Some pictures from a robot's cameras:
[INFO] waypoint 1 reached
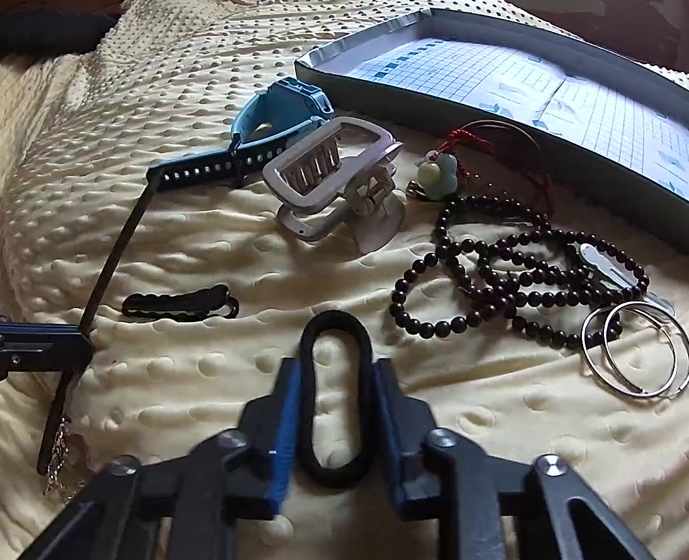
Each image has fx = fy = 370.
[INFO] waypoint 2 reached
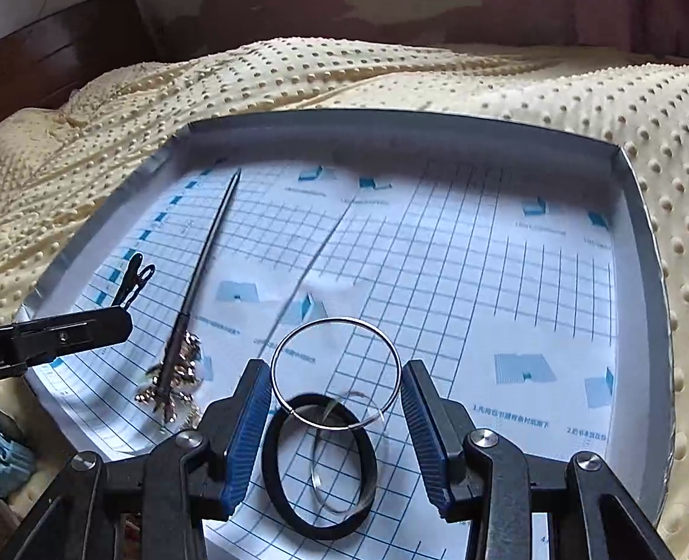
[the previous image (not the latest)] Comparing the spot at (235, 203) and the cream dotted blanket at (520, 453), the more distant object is the spot at (235, 203).
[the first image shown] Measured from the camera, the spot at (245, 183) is 18 centimetres away.
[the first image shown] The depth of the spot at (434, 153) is 17 centimetres.
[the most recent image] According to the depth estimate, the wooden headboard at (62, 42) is 76 centimetres from the camera.
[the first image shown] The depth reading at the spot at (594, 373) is 10 centimetres.
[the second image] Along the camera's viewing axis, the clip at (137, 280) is 21 centimetres out.
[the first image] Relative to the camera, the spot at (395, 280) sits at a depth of 14 centimetres.
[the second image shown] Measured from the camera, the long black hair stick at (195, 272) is 20 centimetres away.
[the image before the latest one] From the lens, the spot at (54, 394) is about 14 centimetres away.
